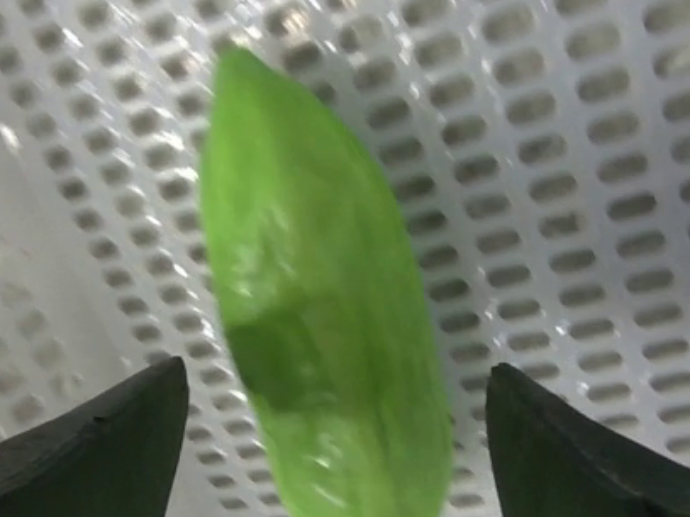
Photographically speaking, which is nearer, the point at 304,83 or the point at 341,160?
the point at 341,160

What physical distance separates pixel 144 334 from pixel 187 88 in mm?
78

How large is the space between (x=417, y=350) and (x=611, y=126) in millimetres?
65

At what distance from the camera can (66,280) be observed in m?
0.20

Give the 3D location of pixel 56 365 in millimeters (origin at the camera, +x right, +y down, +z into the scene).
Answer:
(-86, 32, 198)

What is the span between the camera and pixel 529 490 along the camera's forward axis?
0.10m

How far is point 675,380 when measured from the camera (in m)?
0.16

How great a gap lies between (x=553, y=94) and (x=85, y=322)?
0.15 metres

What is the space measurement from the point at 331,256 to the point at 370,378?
28 millimetres

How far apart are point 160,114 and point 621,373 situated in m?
0.14

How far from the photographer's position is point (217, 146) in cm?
14.0

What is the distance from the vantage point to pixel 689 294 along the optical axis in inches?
6.12

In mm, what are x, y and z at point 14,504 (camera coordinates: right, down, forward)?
(-38, 28, 76)

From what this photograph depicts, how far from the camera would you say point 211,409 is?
0.21 metres

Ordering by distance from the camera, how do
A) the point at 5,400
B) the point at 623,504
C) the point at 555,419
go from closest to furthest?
1. the point at 623,504
2. the point at 555,419
3. the point at 5,400

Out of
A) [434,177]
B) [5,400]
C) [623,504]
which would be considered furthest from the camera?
[5,400]

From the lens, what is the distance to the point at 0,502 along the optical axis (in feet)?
0.24

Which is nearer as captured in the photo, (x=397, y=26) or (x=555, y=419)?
(x=555, y=419)

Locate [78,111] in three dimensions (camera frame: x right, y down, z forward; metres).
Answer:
(-0.072, -0.040, 0.184)

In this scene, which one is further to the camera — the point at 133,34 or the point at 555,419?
the point at 133,34

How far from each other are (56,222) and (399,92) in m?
0.11

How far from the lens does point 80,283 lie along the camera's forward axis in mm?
205

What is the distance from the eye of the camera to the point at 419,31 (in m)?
0.15
